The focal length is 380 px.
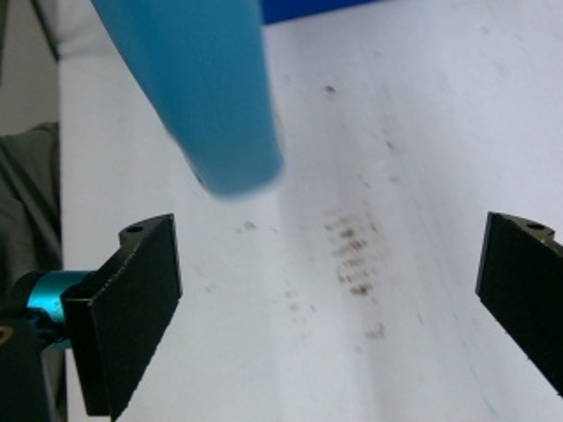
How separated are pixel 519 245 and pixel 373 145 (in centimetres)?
25.0

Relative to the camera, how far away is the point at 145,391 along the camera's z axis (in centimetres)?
28.9

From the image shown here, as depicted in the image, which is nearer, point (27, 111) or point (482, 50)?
point (482, 50)

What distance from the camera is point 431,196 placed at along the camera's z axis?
0.309 meters

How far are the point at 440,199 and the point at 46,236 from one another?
362 mm

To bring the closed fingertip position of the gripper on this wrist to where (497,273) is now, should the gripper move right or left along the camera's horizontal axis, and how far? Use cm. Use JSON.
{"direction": "right", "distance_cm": 4.4}

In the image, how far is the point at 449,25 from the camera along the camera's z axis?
0.355 m

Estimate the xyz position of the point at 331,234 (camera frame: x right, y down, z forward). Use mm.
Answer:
(40, 19, 308)

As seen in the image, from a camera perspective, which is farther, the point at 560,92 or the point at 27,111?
the point at 27,111

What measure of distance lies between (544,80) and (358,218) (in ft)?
0.681

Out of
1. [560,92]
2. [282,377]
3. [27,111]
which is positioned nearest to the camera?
[282,377]

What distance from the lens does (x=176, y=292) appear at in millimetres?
104

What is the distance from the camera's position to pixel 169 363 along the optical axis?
29.3 cm

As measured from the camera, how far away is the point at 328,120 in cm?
33.9

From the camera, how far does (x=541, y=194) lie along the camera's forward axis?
0.982 ft

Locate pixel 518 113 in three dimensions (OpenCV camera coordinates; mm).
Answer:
(202, -84, 321)

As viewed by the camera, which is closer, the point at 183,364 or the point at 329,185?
the point at 183,364

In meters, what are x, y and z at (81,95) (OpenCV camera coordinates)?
(-0.197, -0.114, 0.378)

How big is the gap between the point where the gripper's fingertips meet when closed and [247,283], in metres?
0.202

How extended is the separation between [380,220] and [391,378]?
0.118m

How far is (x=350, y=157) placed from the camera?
0.326 meters

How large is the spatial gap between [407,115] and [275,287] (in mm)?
187

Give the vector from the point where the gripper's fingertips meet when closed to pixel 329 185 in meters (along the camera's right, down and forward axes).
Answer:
(0.030, -0.028, 0.209)

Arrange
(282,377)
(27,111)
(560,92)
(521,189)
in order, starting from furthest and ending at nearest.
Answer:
(27,111) > (560,92) > (521,189) > (282,377)

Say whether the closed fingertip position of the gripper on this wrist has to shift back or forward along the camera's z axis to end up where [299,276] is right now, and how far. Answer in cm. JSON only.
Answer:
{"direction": "forward", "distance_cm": 18.9}

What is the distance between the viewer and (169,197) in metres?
0.334

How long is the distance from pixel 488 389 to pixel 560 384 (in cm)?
22.8
